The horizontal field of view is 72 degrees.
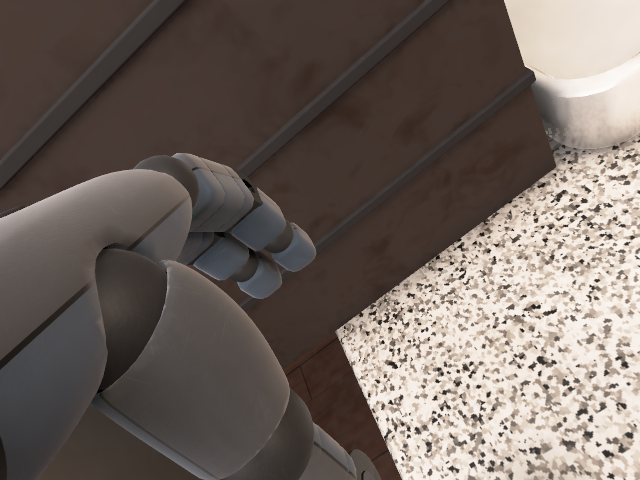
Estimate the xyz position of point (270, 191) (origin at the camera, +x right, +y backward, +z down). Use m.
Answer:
(-0.043, -0.377, -0.042)

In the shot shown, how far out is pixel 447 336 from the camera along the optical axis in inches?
18.13

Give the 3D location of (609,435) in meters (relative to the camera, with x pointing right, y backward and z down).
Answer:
(0.229, -0.346, 0.155)

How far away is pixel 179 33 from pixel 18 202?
0.167m

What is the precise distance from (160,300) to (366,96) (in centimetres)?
31.1

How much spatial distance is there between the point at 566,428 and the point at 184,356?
0.397 metres

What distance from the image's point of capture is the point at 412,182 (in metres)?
0.426

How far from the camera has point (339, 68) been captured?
1.072 ft

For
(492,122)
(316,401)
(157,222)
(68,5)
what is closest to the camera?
(157,222)

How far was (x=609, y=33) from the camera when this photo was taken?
512 mm

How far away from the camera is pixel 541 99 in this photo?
452mm

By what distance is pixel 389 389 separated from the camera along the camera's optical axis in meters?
0.468

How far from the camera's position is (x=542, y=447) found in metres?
0.367

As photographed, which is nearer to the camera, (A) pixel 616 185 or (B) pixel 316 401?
(A) pixel 616 185

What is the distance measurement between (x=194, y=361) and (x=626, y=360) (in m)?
0.410

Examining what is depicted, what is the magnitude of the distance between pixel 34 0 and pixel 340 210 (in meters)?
0.271

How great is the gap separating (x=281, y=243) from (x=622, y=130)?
1.413 ft

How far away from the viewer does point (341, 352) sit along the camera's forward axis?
5.079ft

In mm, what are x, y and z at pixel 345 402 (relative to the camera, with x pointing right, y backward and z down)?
(84, -1445, 536)

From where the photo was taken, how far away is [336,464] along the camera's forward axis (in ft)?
0.306

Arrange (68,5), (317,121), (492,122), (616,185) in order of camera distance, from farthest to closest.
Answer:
(616,185)
(492,122)
(317,121)
(68,5)

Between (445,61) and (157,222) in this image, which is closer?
(157,222)

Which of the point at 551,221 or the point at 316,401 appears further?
the point at 316,401
